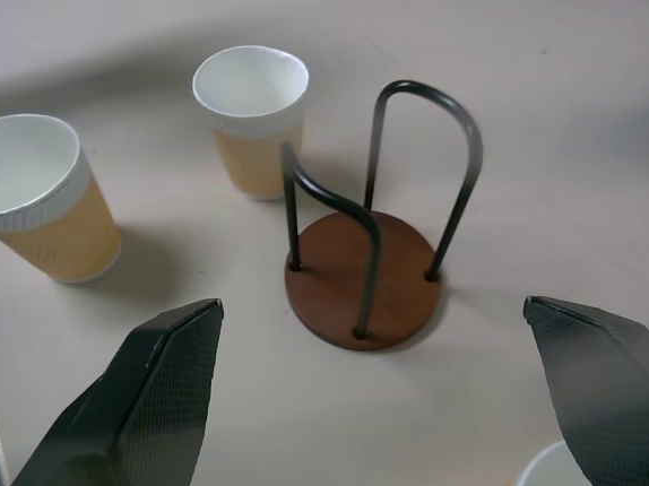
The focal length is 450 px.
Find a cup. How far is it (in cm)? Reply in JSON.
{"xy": [40, 202], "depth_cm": 23.1}
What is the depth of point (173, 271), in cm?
30.1
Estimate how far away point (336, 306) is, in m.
0.285
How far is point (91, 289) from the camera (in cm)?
29.2
